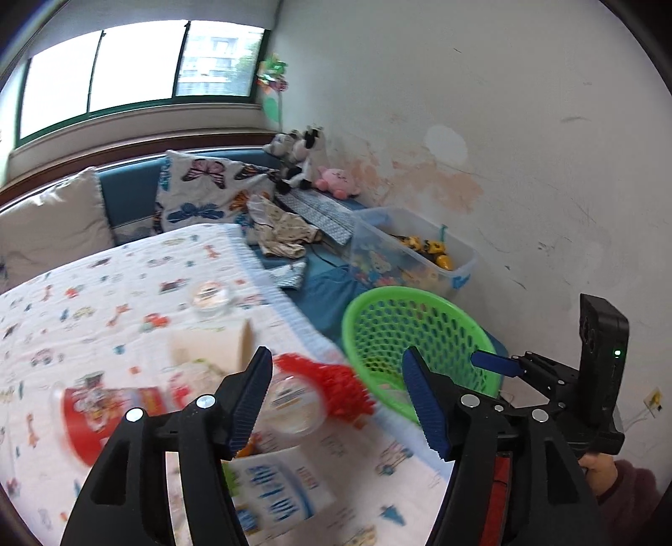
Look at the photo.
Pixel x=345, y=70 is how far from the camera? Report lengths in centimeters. 101.2 centimeters.
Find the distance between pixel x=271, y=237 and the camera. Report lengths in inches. 41.9 inches.
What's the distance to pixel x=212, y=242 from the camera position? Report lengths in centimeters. 48.0 centimeters.
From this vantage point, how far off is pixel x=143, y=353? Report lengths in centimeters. 25.3 centimeters.
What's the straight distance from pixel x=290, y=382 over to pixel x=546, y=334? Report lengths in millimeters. 975 millimeters.
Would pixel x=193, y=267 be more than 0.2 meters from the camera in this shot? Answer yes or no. Yes.
